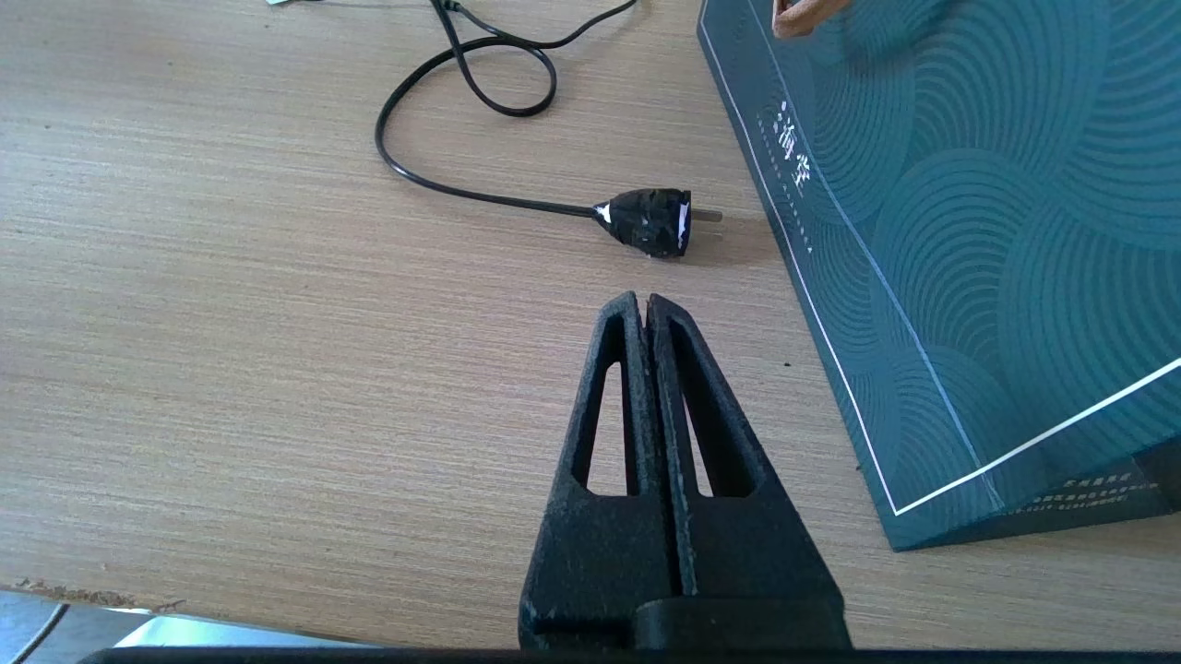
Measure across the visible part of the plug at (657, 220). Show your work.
Actual size ~ 3.1 cm
Edges: (656, 189), (659, 257)
Size in pixels = sqrt((659 - 656)**2 + (257 - 189)**2) = 68 px
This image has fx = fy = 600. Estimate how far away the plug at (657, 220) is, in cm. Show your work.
Distance = focal length * actual size / size in pixels = 600 * 3.1 / 68 = 27.4 cm
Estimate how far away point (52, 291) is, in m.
0.26
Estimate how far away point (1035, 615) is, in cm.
21.5
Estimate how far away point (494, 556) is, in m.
0.21
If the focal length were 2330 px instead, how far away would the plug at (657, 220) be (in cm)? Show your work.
Distance = focal length * actual size / size in pixels = 2330 * 3.1 / 68 = 106.2 cm
